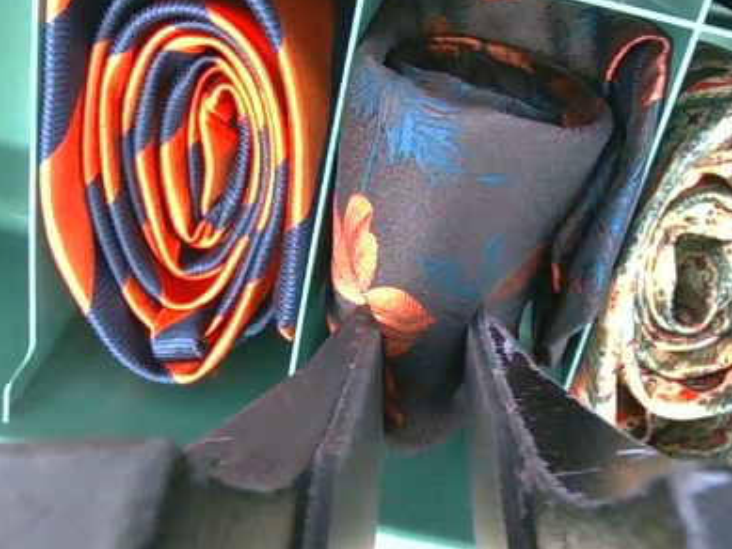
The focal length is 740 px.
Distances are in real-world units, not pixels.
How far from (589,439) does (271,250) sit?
0.302 ft

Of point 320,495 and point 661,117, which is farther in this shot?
point 661,117

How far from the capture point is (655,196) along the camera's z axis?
0.441 feet

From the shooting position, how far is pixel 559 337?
0.144 metres

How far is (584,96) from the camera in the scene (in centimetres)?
13.3

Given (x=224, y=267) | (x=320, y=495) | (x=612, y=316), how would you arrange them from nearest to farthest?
1. (x=320, y=495)
2. (x=612, y=316)
3. (x=224, y=267)

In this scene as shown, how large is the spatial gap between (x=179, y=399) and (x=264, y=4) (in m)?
0.095

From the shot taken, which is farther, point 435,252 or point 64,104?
point 64,104

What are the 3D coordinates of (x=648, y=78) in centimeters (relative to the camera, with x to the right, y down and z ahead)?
(5.2, -3.6, 13.1)

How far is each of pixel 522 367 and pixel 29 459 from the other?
85 mm

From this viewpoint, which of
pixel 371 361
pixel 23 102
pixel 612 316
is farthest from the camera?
pixel 23 102

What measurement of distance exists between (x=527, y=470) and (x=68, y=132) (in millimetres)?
118

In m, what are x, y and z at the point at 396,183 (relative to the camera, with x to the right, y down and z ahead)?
(0.005, -0.015, 0.123)

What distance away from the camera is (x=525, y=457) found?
0.081m

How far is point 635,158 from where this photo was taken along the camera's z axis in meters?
0.130

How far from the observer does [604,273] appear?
13.6 cm

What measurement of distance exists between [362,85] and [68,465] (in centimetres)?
10.0

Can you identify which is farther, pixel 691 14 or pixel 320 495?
pixel 691 14

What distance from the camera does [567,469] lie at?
7.4 cm

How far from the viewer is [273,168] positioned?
15.4cm

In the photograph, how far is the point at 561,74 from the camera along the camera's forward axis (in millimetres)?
137

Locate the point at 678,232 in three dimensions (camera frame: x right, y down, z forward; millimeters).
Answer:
(70, -9, 161)

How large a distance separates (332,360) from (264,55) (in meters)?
0.064
